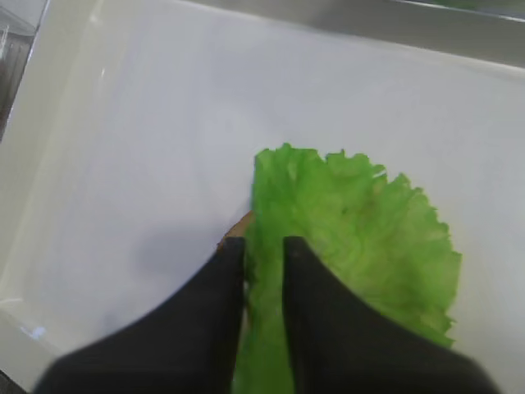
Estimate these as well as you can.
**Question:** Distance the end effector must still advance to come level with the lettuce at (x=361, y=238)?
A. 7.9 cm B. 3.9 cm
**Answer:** B

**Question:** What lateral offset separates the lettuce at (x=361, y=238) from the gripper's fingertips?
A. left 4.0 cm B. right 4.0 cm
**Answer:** B

